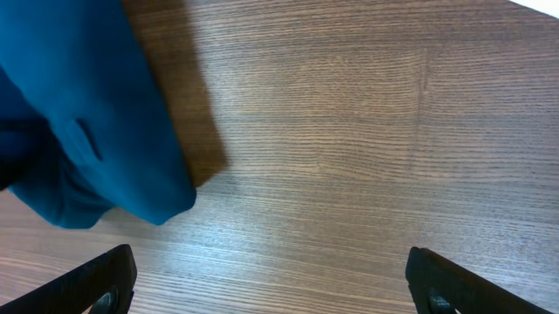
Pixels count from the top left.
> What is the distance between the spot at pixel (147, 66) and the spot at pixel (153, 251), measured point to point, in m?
Around 0.207 metres, point to point.
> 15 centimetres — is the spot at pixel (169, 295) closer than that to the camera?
No
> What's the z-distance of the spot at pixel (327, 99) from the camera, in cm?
The camera is 23.2 centimetres from the spot at pixel (327, 99).
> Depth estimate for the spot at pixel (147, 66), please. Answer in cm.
I'd estimate 24.8 centimetres.
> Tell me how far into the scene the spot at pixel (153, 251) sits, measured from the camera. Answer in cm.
Roughly 32.7 centimetres from the viewpoint.
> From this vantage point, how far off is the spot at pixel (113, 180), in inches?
9.2 inches, roughly.
